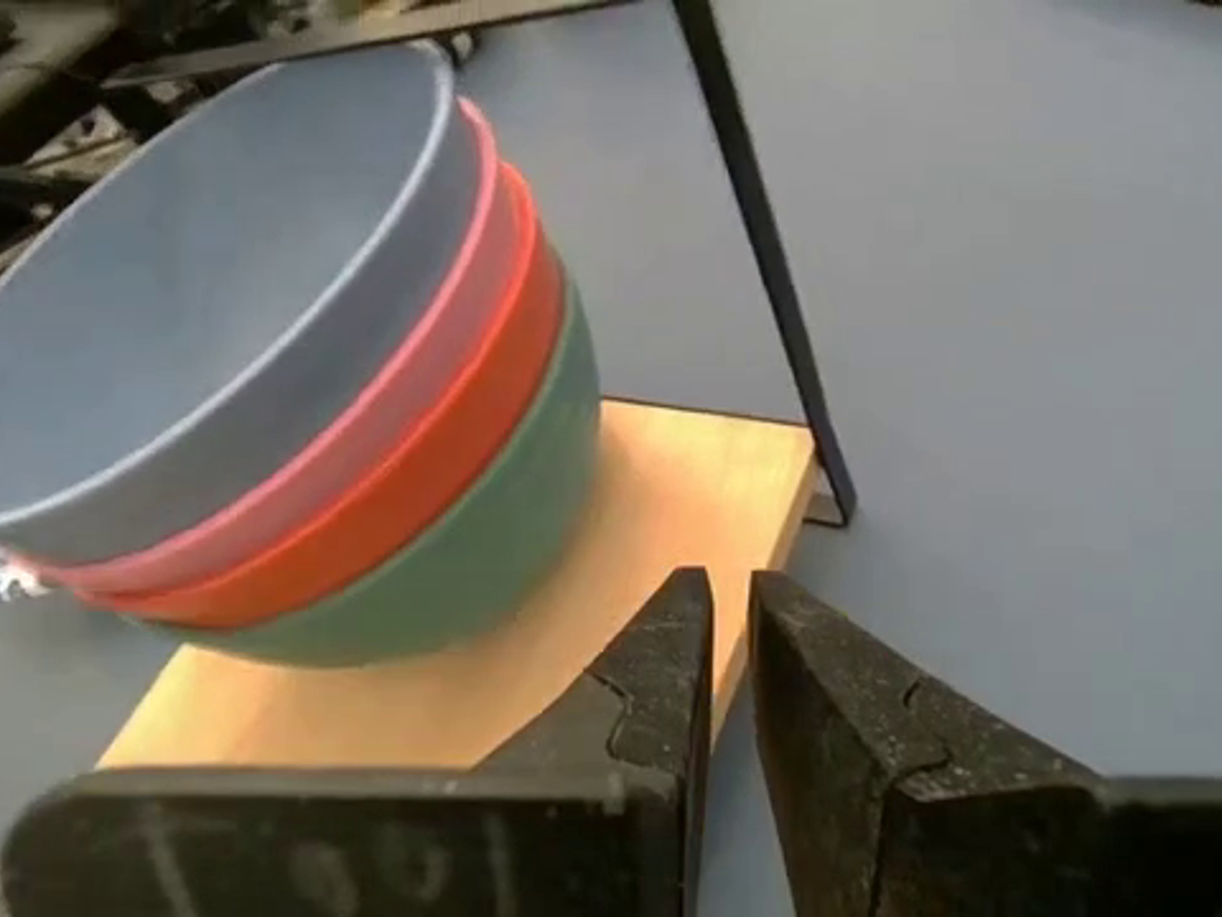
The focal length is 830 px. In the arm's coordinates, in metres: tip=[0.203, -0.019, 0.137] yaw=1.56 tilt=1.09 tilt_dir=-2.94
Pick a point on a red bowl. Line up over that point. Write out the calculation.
Red bowl: at (352, 447)
Where the gripper would land: (901, 858)
Offset right in the picture ≈ -0.068 m
Offset up in the picture ≈ 0.042 m
Picture right, in the arm's axes = (cos(yaw), sin(yaw)) = (cos(1.56), sin(1.56)) = (0.011, 1.000)
Picture up, in the arm's axes = (-sin(yaw), cos(yaw)) = (-1.000, 0.011)
Move = offset right × picture right + offset up × picture up = -0.068 × (0.011, 1.000) + 0.042 × (-1.000, 0.011) = (-0.043, -0.068) m
Target = tip + move = (0.203, -0.019) + (-0.043, -0.068) = (0.160, -0.087) m
Length of the move = √((-0.043)² + (-0.068)²) = 0.080 m
Lined up before moving (within 0.02 m)? 0.080 ≥ 0.02, so no
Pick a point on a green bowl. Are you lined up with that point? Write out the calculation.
Green bowl: at (449, 587)
Where the gripper would land: (901, 858)
Offset right in the picture ≈ -0.075 m
Offset up in the picture ≈ 0.039 m
Picture right, in the arm's axes = (cos(yaw), sin(yaw)) = (cos(1.56), sin(1.56)) = (0.011, 1.000)
Picture up, in the arm's axes = (-sin(yaw), cos(yaw)) = (-1.000, 0.011)
Move = offset right × picture right + offset up × picture up = -0.075 × (0.011, 1.000) + 0.039 × (-1.000, 0.011) = (-0.040, -0.075) m
Target = tip + move = (0.203, -0.019) + (-0.040, -0.075) = (0.163, -0.094) m
Length of the move = √((-0.040)² + (-0.075)²) = 0.085 m
Lined up (within 0.02 m)? 0.085 ≥ 0.02, so no
